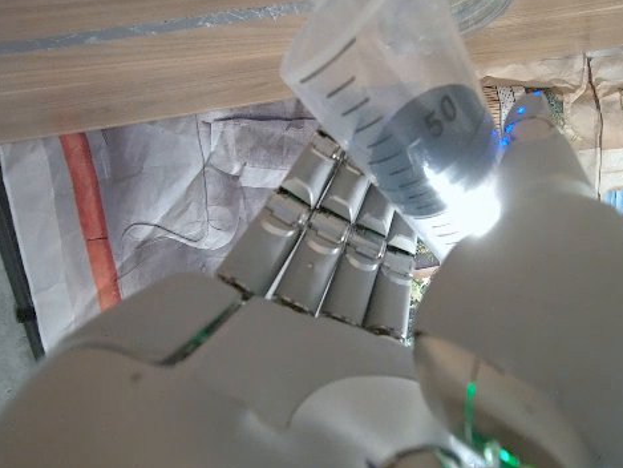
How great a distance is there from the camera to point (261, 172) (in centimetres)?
57.2

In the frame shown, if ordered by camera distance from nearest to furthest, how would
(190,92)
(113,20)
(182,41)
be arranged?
1. (113,20)
2. (182,41)
3. (190,92)

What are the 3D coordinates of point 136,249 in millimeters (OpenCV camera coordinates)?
(-307, 27, 599)

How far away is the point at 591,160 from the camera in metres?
0.516

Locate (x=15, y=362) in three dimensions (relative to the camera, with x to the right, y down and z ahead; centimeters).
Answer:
(-50.3, 20.9, 60.7)

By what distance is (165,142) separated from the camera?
581 millimetres

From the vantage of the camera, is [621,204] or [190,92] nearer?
[190,92]

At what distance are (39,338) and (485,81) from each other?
93.1 cm

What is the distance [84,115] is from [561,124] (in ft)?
2.691

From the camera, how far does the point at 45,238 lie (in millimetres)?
597

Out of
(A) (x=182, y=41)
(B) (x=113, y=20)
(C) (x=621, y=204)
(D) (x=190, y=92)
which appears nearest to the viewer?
(B) (x=113, y=20)

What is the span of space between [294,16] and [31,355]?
0.697m

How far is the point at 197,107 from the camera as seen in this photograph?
0.532 m

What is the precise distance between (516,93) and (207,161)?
594mm

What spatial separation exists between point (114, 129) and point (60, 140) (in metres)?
0.086

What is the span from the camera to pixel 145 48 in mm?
345

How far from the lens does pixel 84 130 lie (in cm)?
57.4

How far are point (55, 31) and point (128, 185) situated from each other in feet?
1.029

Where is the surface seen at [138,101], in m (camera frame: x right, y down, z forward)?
(-0.238, -0.173, 0.479)

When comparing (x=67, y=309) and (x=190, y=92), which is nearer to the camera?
(x=190, y=92)

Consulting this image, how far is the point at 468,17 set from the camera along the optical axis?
6.78 inches

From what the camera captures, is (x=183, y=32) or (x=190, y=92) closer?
(x=183, y=32)

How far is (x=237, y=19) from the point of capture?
0.311 m
